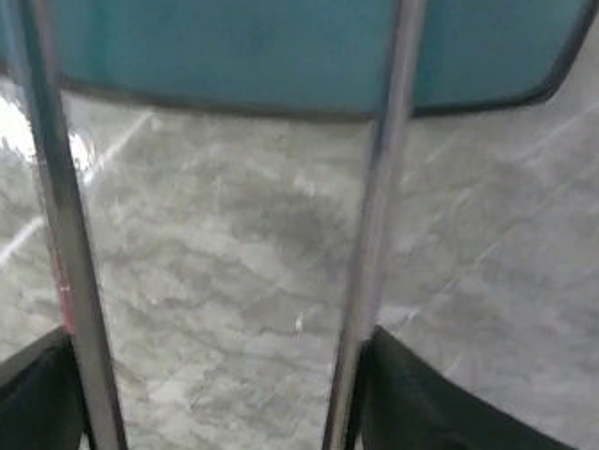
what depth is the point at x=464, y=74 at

17.4 centimeters

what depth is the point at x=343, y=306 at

21.7 centimeters

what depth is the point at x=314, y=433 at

23.2 centimeters

